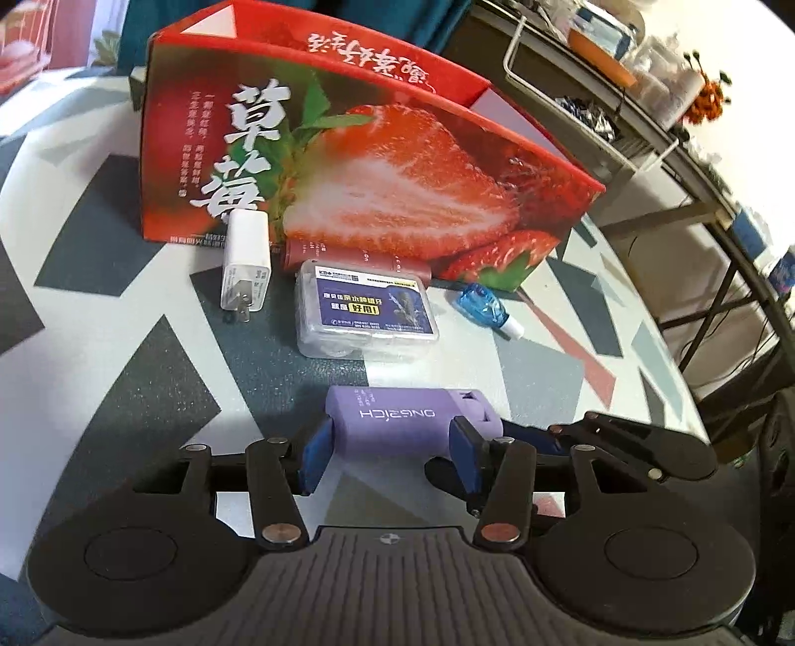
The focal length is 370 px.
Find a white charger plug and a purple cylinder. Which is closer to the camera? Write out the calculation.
White charger plug: pixel (247, 250), depth ≈ 17.5 cm
Purple cylinder: pixel (373, 420), depth ≈ 15.4 cm
Comparison: 15.4 < 17.5
Closer: purple cylinder
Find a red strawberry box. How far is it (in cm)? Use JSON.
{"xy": [324, 124], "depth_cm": 16.1}
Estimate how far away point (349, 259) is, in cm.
22.1
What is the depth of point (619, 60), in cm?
57.0
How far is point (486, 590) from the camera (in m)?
0.046
